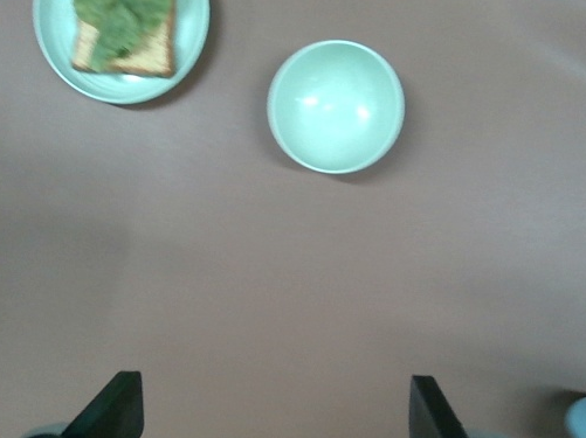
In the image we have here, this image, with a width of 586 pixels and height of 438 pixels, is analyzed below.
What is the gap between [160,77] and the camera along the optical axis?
1.720 feet

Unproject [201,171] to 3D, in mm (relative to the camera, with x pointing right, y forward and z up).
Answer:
(-107, 537, 56)

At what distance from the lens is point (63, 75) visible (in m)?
0.52

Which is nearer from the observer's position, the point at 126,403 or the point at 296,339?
the point at 126,403

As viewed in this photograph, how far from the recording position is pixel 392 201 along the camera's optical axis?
20.36 inches

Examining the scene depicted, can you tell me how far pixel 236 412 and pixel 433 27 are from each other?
0.51 meters

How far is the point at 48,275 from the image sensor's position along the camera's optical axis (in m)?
0.56

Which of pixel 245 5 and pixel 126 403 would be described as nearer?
pixel 126 403

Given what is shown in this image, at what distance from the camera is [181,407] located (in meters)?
0.55

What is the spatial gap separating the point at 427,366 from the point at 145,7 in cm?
51.5

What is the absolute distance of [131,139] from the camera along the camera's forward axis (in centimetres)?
54.3

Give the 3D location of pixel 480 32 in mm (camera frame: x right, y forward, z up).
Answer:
(208, 499, 208)

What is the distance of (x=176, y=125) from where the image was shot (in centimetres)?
53.7

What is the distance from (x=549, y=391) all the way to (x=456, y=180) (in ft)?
0.89

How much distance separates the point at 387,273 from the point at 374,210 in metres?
0.07

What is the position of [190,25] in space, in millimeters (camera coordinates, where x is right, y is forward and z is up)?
(-116, 520, 220)

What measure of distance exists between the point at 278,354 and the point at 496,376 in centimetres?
25.6

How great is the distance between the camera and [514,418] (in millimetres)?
516

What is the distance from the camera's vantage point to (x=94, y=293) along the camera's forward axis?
0.56 metres

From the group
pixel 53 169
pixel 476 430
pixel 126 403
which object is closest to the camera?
pixel 126 403

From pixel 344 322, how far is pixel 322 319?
0.03 meters

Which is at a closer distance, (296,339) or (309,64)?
(309,64)

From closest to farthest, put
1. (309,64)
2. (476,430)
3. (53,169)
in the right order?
1. (309,64)
2. (476,430)
3. (53,169)
